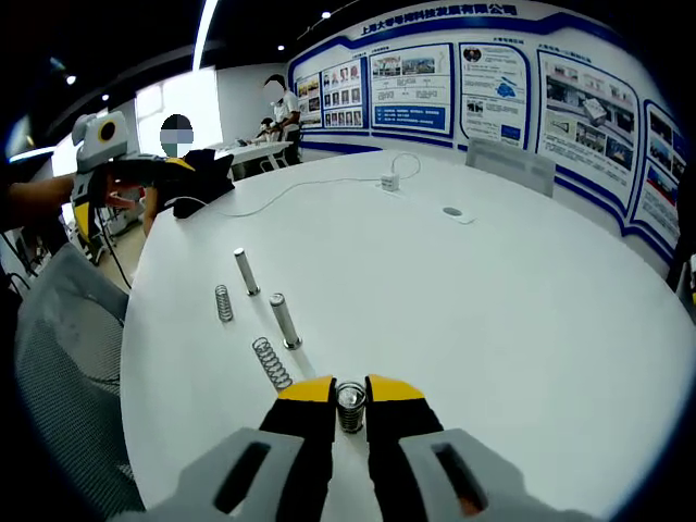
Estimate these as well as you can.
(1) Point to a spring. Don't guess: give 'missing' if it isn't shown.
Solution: [350, 407]
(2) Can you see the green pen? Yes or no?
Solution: no
